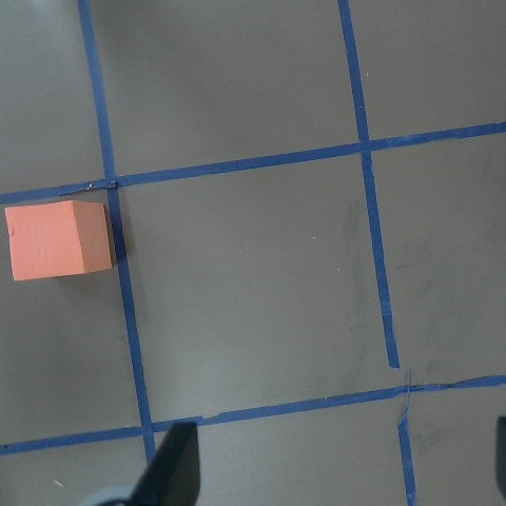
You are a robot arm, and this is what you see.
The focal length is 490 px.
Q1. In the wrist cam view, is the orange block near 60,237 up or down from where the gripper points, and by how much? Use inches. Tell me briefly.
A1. Target offset 1.8 inches up.

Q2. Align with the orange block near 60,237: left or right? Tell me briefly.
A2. Left for the orange block near 60,237.

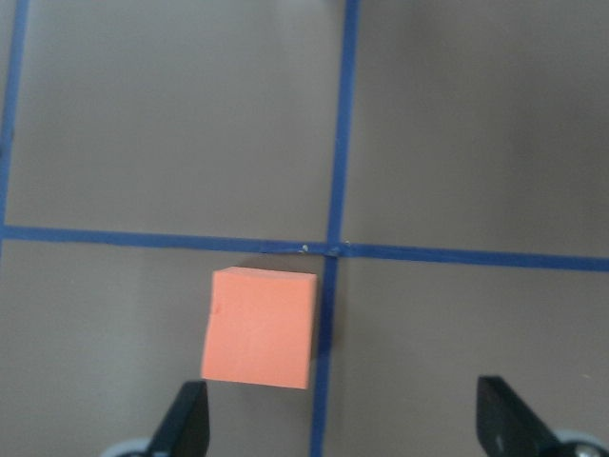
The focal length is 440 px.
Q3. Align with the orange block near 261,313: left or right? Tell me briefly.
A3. Left for the orange block near 261,313.

